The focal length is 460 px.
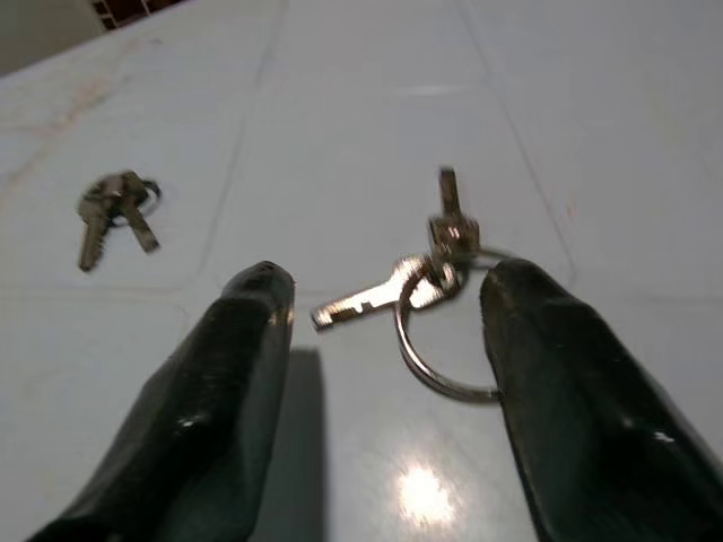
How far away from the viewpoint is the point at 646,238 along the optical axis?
124 mm

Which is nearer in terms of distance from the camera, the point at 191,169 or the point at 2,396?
the point at 2,396

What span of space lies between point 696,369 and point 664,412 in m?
0.048

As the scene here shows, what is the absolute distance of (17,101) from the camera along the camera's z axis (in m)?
0.272

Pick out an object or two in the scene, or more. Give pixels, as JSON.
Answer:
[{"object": "ring", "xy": [411, 357]}]

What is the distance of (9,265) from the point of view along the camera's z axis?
0.529 feet

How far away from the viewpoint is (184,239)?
155 millimetres

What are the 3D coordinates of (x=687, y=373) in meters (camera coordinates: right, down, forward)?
(0.068, 0.022, 0.096)

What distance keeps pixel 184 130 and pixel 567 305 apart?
18.9cm

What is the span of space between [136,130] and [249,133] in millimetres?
63

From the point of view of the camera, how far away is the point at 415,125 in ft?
0.595

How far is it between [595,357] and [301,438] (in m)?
0.063

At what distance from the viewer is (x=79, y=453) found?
0.107 metres

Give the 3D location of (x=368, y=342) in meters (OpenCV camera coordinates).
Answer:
(0.001, 0.018, 0.115)

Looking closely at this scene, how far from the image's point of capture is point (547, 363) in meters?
0.073

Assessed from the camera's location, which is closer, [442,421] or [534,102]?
[442,421]

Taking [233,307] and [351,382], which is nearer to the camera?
[233,307]

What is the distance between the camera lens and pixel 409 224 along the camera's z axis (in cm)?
14.2
